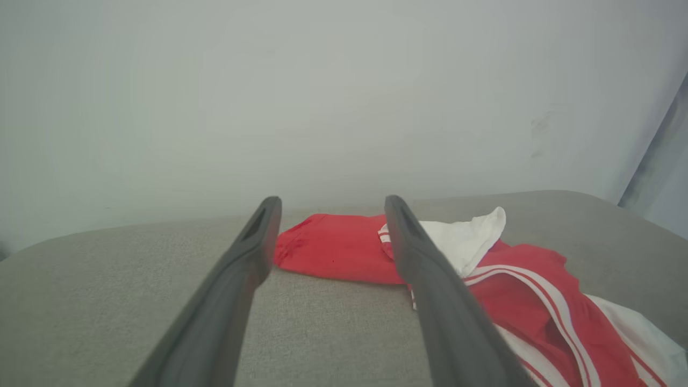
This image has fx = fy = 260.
Please compare the point at (64, 83) and the garment at (344, 246) and say which is nearer to the camera. garment at (344, 246)
Range to the point at (522, 179) (centimetres)? Number only. 77.7
Distance from camera: which is greater, the point at (320, 237) or the point at (425, 57)? point at (425, 57)
Please estimate how far the point at (64, 83) lies from the garment at (344, 246). (Unit: centimetres) Number only. 58.7
Which is the closer of the two, the point at (269, 90) or the point at (308, 336)? point at (308, 336)
